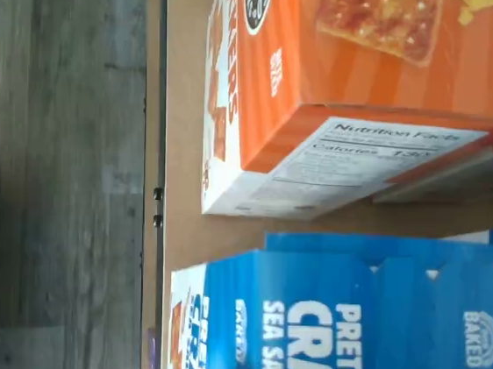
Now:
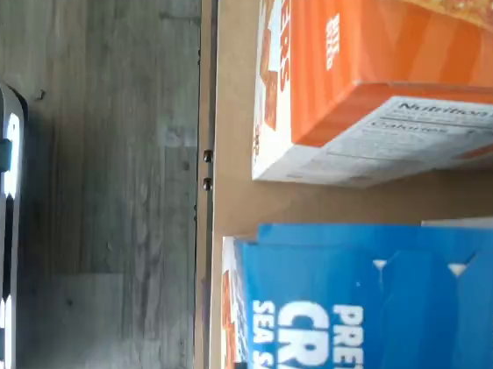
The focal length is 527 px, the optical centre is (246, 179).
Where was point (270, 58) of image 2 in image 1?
[218, 96]
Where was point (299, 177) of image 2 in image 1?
[247, 208]
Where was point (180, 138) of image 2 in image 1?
[125, 185]
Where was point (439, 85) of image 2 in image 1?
[368, 106]
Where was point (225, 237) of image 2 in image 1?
[174, 273]
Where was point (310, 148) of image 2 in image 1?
[257, 174]
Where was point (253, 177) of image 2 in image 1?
[203, 211]
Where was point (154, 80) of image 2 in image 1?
[99, 127]
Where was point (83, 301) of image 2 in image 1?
[21, 356]
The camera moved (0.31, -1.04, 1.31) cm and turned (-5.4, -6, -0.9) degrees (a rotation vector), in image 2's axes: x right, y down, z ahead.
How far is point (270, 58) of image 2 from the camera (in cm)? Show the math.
In image 1: (218, 96)
Lens distortion: small
Without the rotation = (218, 96) rotated by (5.4, 6, 0.9) degrees = (275, 44)
Disparity in y = 44 − 58 = -14 px
Pixels from centre = 44 − 179 = -135 px
Depth = (focal length × move down − pixels from centre × move ahead) / disparity = (527 × (-1.04) − (-135) × 1.31) / (-14) = (-548.08 − (-176.85)) / (-14) = -371.23 / (-14) = 26.5 cm
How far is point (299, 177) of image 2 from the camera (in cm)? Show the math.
In image 1: (247, 208)
Lens distortion: small
Without the rotation = (247, 208) rotated by (5.4, 6, 0.9) degrees = (302, 159)
Disparity in y = 159 − 177 = -18 px
Pixels from centre = 159 − 179 = -20 px
Depth = (focal length × move down − pixels from centre × move ahead) / disparity = (527 × (-1.04) − (-20) × 1.31) / (-18) = (-548.08 − (-26.2)) / (-18) = -521.88 / (-18) = 29.0 cm
